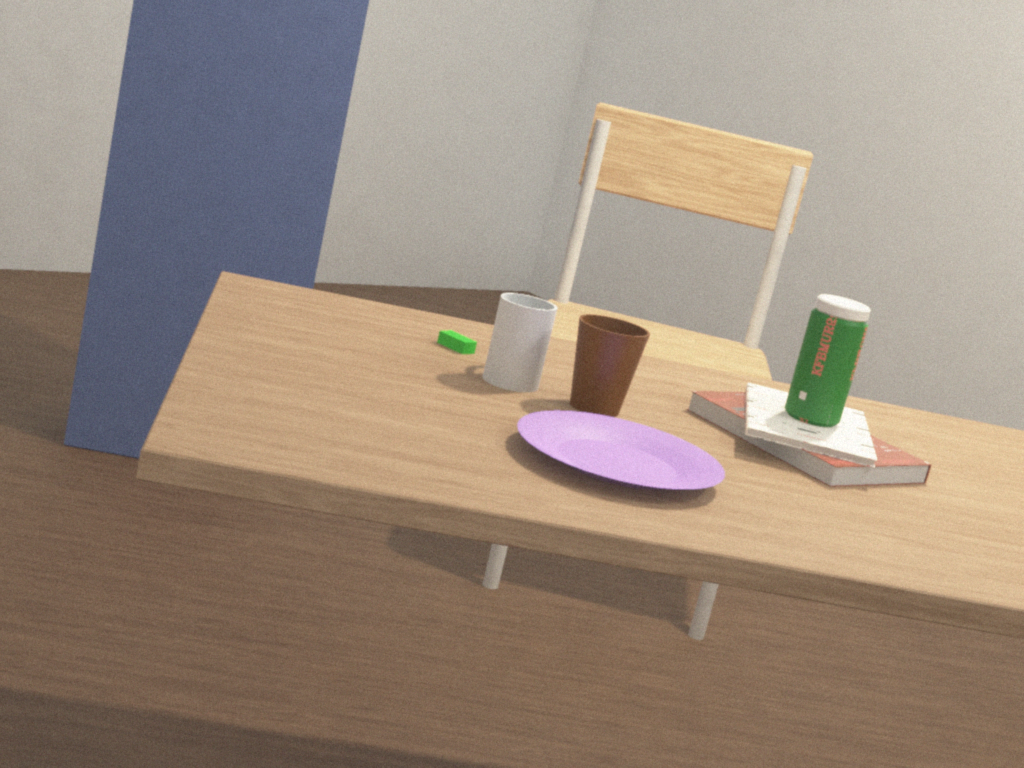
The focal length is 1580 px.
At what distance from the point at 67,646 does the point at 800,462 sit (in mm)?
1122

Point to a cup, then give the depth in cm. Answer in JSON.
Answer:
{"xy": [605, 363], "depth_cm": 180.5}

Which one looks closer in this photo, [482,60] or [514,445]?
[514,445]

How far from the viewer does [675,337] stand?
3.02 meters

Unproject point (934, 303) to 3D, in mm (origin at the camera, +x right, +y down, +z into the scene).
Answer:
(1120, -213, 4196)

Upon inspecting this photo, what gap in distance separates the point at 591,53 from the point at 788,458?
354.6 cm

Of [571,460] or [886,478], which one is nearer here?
[571,460]

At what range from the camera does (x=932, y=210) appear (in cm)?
419.8

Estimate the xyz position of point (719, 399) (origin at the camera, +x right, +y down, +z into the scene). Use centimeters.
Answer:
(25.3, 1.9, 193.2)

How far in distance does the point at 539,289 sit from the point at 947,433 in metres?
3.29

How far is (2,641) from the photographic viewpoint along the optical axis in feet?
7.40

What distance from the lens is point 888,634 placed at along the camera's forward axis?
3061 mm

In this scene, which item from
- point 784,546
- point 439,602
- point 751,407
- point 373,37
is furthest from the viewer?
point 373,37

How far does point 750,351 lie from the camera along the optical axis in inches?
119.90

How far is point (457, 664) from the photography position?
2.51 m

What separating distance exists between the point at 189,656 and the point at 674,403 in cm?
86.2

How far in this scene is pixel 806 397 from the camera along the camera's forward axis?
6.113ft

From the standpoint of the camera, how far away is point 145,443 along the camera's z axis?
1.41 metres

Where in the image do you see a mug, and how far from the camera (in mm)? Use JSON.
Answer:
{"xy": [519, 342], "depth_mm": 1838}
